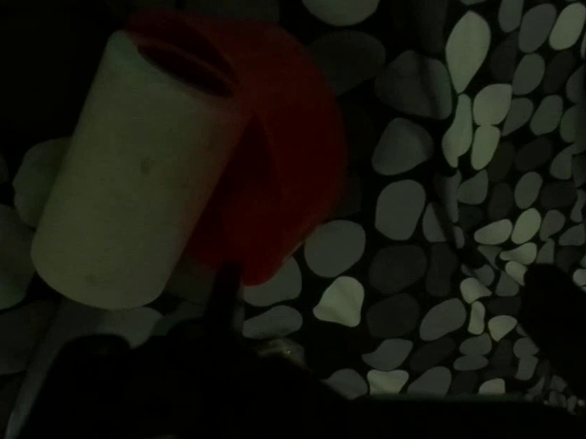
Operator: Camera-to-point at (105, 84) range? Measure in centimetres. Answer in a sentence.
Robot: In this image, the depth of the point at (105, 84) is roughly 18.0 centimetres.
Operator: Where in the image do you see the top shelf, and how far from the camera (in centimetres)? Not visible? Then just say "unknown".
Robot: unknown
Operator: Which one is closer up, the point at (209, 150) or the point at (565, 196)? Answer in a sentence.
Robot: Of the point at (209, 150) and the point at (565, 196), the shallower in depth is the point at (209, 150).
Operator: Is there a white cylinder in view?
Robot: Yes
